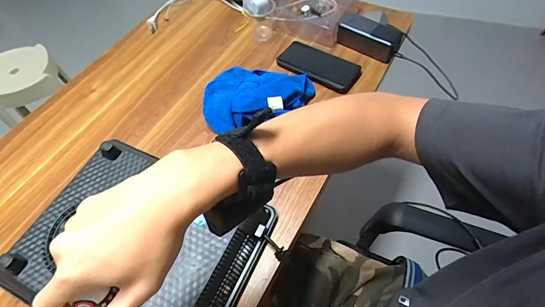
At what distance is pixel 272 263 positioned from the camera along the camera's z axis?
19.23 inches

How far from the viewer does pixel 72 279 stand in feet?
0.748

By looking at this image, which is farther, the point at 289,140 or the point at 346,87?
the point at 346,87

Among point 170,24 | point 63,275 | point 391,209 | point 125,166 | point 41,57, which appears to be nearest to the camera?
point 63,275

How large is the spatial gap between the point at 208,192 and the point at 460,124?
22.9 cm

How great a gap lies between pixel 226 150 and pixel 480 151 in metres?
0.219

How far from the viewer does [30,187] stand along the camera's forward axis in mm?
585

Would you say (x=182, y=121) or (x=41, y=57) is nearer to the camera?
(x=182, y=121)

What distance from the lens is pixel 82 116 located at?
0.682 m

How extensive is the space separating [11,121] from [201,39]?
947mm

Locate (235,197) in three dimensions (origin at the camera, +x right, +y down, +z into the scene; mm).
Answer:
(-32, 38, 281)

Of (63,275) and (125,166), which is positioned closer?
(63,275)

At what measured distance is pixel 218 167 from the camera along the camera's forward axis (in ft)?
0.856

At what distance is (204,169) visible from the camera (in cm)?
25.8

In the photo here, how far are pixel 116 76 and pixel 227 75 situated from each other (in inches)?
10.34

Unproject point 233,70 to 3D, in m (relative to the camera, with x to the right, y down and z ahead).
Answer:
(-0.083, -0.174, 0.695)

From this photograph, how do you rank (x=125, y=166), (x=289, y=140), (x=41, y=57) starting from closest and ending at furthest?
1. (x=289, y=140)
2. (x=125, y=166)
3. (x=41, y=57)

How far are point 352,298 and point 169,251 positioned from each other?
0.449 metres

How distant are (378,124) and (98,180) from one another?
1.490ft

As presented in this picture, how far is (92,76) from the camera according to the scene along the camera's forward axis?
730 mm

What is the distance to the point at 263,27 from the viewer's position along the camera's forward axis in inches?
31.34

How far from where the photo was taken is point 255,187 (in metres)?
0.273

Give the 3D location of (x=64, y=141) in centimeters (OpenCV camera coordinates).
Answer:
(-41.0, -2.3, 64.9)
